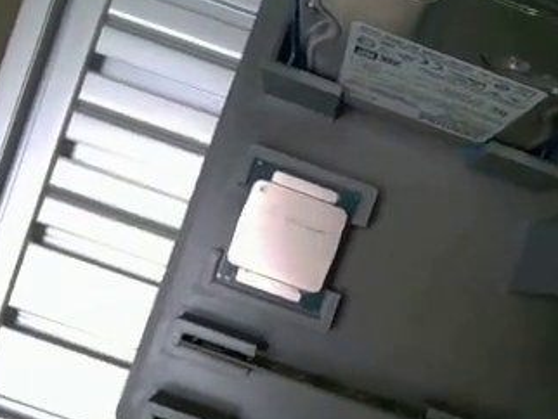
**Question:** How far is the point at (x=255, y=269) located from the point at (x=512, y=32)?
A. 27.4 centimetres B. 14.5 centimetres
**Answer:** B

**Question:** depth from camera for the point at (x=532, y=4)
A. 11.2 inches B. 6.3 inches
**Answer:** B

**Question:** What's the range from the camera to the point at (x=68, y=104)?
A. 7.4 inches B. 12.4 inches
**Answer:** B

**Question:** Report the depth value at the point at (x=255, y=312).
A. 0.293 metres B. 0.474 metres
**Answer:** A

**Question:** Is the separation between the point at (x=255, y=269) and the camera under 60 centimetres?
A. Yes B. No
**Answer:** A

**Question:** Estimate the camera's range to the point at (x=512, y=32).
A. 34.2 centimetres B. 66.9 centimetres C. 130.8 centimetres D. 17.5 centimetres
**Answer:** D

